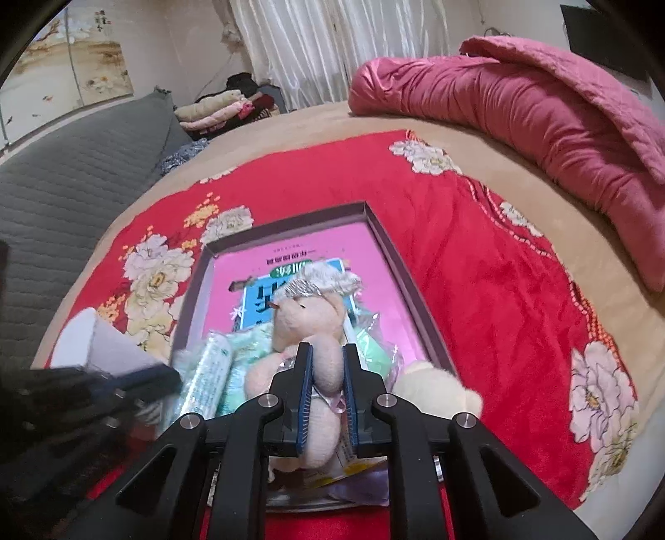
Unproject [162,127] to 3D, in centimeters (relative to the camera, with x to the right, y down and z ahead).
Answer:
(-107.1, -101.5, 116.3)

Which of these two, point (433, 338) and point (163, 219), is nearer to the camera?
point (433, 338)

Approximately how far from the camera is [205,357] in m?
0.151

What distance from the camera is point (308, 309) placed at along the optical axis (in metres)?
0.152

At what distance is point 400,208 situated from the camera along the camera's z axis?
1.125ft

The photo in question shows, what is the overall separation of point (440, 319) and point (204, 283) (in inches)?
10.61

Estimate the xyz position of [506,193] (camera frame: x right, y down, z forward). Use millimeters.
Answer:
(296, -151, 331)

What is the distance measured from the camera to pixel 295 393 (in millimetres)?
86

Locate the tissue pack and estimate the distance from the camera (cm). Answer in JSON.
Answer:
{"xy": [216, 373], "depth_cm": 14.8}

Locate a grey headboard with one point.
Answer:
(75, 166)

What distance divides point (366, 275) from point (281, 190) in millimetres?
296

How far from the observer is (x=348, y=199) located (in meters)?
0.394

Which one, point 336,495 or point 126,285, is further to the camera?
point 126,285

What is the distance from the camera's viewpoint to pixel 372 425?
71 mm

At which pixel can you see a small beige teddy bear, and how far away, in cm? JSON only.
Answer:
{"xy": [312, 320], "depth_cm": 14.7}

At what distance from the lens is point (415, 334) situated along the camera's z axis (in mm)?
207

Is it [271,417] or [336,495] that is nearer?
[271,417]

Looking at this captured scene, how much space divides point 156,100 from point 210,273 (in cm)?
183.0

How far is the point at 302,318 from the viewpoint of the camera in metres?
0.147

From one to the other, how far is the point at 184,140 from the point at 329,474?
2.008m
